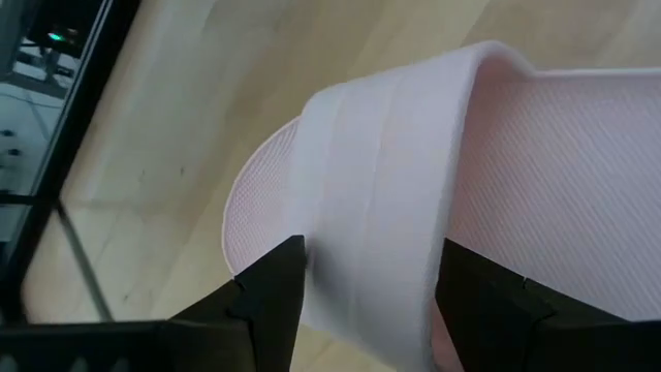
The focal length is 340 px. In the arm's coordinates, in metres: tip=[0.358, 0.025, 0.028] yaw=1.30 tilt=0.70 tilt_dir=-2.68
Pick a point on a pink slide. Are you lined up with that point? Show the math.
Pink slide: at (414, 207)
Where the gripper would land, going straight down: (364, 247)
Error right in the picture ≈ 0.021 m
Error up in the picture ≈ 0.011 m
Picture right, in the arm's axes = (cos(yaw), sin(yaw)) = (cos(1.30), sin(1.30)) = (0.267, 0.964)
Picture up, in the arm's axes = (-sin(yaw), cos(yaw)) = (-0.964, 0.267)
Move = error right * picture right + error up * picture up = 0.021 * (0.267, 0.964) + 0.011 * (-0.964, 0.267) = (-0.005, 0.023) m
New position = tip + move = (0.358, 0.025) + (-0.005, 0.023) = (0.353, 0.048) m
Distance to move = sqrt((-0.005)^2 + 0.023^2) = 0.024 m
Lined up (within 0.02 m)? 0.024 >= 0.02, so no
